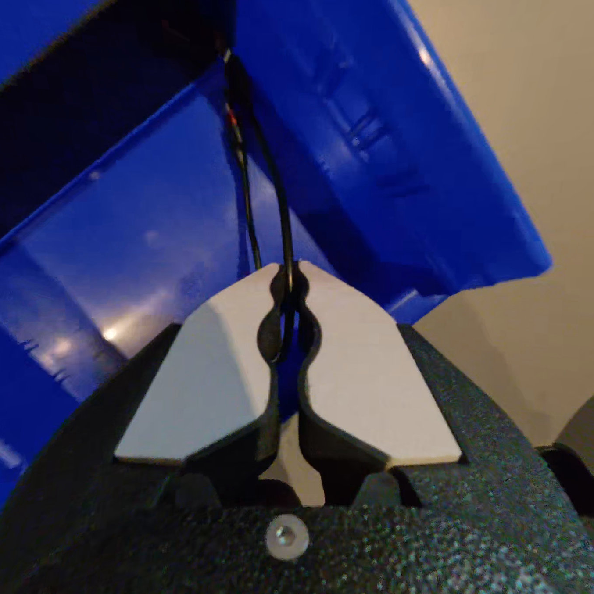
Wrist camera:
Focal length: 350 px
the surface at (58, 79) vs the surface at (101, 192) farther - The surface at (101, 192).
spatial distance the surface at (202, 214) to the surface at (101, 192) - 2 in.
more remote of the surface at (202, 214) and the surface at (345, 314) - The surface at (202, 214).
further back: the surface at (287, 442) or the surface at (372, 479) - The surface at (287, 442).
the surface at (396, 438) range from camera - 3 in.
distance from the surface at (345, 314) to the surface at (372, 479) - 2 in.
